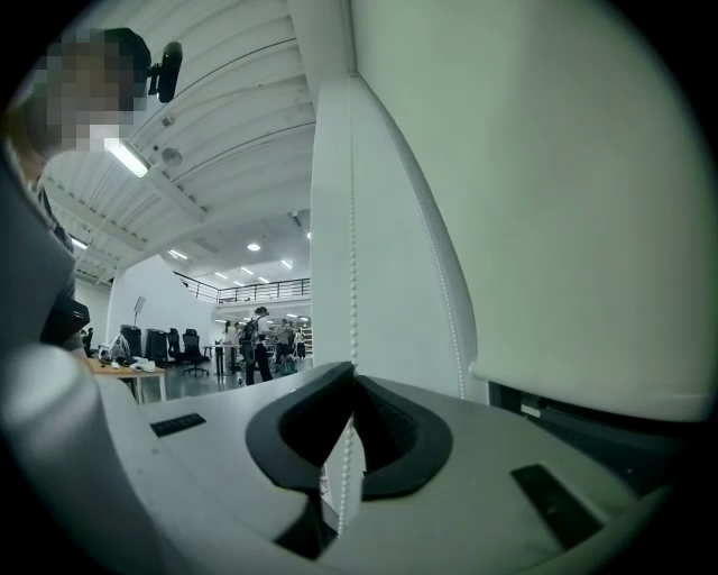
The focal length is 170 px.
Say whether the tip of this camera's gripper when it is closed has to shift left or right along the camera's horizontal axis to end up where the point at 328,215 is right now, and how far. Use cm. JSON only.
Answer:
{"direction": "left", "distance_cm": 4.1}

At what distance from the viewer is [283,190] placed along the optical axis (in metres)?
1.615

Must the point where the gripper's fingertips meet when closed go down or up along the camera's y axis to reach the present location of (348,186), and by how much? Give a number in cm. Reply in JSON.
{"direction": "up", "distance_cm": 23.8}

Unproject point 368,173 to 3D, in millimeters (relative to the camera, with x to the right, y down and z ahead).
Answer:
(25, -221, 297)

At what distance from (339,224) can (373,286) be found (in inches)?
4.75

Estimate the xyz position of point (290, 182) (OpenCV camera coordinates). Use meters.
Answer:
(-0.697, -1.091, 1.561)

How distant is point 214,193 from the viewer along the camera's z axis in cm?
144.0

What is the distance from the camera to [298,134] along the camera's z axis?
1.090m

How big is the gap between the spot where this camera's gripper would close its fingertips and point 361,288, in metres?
0.135

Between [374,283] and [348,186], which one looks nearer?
[374,283]

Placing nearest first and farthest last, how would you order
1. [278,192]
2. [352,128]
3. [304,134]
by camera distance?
[352,128], [304,134], [278,192]

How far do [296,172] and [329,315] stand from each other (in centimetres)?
179.8

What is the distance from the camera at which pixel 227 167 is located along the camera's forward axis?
1.204 meters

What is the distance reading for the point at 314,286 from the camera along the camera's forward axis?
0.780ft

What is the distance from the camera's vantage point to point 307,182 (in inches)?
63.21

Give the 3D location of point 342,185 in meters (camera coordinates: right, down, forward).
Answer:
(-0.025, -0.189, 0.293)

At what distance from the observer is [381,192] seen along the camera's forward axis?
0.918ft

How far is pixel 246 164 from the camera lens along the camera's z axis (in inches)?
48.88

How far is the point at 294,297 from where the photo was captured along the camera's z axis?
4321mm

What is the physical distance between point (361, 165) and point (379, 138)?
12.2cm

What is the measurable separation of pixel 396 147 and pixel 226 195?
2.105m

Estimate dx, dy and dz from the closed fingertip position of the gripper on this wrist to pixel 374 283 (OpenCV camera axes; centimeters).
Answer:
(3.2, -5.6, 12.5)

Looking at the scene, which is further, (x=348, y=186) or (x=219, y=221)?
(x=219, y=221)

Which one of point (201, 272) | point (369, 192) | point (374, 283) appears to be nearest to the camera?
point (374, 283)

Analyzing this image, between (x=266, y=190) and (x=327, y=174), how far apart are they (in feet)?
5.890

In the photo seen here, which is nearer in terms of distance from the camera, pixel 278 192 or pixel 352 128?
pixel 352 128

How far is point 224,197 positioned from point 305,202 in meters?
0.996
